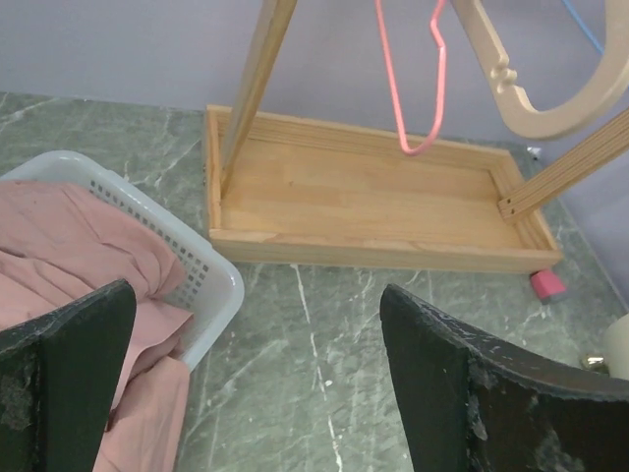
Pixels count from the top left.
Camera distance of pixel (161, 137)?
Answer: It's roughly 62.0 cm from the lens.
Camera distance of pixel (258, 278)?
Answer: It's roughly 55.2 cm from the lens.
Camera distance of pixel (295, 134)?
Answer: It's roughly 68.4 cm from the lens.
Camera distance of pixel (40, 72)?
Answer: It's roughly 55.8 cm from the lens.
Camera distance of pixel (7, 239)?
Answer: It's roughly 33.4 cm from the lens.
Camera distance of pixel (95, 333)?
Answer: It's roughly 11.1 cm from the lens.
